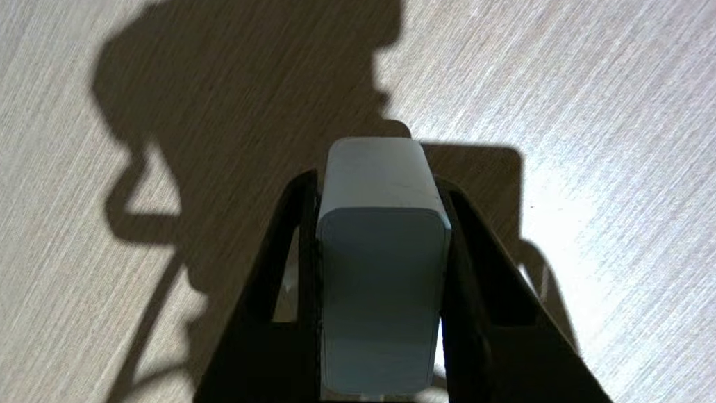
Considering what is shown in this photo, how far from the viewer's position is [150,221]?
156 mm

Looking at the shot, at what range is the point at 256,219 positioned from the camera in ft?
0.504

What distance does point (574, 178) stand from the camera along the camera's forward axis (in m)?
0.144

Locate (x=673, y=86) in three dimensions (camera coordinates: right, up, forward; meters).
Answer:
(0.095, 0.035, 0.139)

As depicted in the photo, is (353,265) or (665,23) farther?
(665,23)

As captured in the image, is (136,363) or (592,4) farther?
(136,363)

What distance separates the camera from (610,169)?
143mm

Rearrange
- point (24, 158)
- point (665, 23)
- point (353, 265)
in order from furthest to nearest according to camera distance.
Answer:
point (24, 158), point (665, 23), point (353, 265)

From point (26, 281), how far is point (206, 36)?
0.114 metres

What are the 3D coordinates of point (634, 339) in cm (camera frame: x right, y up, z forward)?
(8.8, -4.4, 14.7)

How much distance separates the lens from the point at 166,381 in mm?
162

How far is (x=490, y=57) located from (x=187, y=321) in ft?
0.448

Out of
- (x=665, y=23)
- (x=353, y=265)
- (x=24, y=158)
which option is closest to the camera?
(x=353, y=265)

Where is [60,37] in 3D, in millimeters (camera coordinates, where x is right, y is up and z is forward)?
(-105, 58, 153)

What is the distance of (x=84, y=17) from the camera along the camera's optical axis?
0.152m

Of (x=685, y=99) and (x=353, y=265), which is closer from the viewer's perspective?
(x=353, y=265)

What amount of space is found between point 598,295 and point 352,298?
3.47 inches

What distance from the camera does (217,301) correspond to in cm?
15.8

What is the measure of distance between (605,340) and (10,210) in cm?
21.4

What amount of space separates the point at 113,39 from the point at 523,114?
14.0 centimetres

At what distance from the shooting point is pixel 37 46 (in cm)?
15.4

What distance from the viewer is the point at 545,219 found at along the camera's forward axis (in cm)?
14.6

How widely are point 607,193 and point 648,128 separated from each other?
0.023 meters
